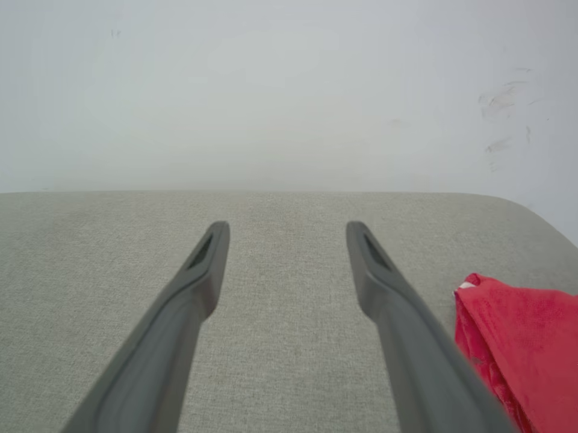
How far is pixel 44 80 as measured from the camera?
62.6 centimetres

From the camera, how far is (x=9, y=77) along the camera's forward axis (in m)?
0.631

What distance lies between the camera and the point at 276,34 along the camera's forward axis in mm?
537

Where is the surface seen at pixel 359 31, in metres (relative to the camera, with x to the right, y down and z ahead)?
(0.127, -0.333, 0.521)

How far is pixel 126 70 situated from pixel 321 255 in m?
0.575

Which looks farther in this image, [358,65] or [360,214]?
[358,65]

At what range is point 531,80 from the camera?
0.528 m

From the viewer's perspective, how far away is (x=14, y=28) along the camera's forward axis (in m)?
0.572

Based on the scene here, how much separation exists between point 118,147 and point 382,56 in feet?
2.018

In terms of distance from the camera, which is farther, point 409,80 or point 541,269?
point 409,80

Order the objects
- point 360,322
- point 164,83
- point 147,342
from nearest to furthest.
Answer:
point 147,342
point 360,322
point 164,83

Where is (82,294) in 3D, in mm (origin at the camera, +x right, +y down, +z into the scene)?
(-216, 82, 299)

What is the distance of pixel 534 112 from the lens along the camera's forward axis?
0.556m

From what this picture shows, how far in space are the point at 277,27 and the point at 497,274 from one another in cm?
52.3

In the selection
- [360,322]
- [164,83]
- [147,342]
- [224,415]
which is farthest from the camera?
[164,83]

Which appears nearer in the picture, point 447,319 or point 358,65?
point 447,319

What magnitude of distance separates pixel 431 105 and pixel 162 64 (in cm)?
54.3

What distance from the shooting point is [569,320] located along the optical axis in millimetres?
223

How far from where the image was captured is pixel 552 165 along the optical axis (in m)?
0.606

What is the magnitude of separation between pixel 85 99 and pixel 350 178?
625 mm

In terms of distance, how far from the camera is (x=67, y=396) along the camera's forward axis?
218 millimetres

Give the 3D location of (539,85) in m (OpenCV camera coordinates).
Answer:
(0.463, -0.242, 0.530)

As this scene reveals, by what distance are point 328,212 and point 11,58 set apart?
0.777 m
